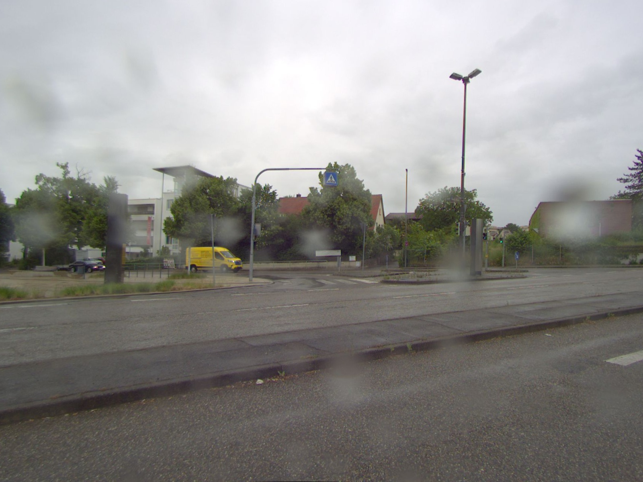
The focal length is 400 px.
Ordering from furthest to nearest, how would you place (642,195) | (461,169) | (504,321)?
1. (642,195)
2. (461,169)
3. (504,321)

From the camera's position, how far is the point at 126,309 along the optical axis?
872cm

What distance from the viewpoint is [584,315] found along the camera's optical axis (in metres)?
8.53

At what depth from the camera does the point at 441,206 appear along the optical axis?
8123 centimetres

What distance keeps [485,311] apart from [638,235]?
48.9 meters

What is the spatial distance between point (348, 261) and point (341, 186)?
8135 mm

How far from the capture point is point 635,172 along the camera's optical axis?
224 ft

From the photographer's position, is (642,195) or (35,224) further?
(642,195)

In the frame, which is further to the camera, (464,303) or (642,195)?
(642,195)

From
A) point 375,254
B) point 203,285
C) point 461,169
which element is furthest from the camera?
point 375,254

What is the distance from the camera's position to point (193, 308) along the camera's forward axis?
29.6 ft

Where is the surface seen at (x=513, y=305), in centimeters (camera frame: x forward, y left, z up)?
(899, -424, -137)

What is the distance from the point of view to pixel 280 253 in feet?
155

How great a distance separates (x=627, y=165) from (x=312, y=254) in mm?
59211

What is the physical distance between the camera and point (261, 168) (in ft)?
75.7

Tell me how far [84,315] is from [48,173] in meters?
58.5

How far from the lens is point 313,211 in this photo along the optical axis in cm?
4229

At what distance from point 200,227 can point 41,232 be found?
17092 millimetres

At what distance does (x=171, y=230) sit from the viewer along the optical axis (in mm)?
26898

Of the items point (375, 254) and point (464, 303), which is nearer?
point (464, 303)

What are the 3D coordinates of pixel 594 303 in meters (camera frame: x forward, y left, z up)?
(9.67, -6.44, -1.42)

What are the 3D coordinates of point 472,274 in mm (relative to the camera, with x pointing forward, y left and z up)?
(19854, -7400, -1602)

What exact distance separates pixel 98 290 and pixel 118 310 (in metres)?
4.88
